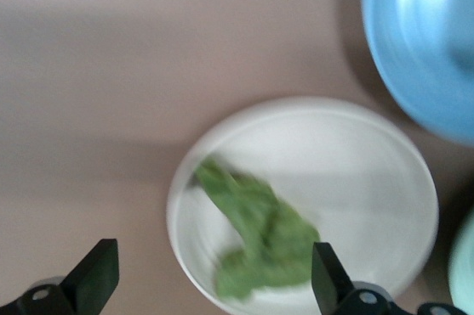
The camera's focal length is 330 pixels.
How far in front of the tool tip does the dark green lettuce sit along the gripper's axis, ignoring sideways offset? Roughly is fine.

8 cm

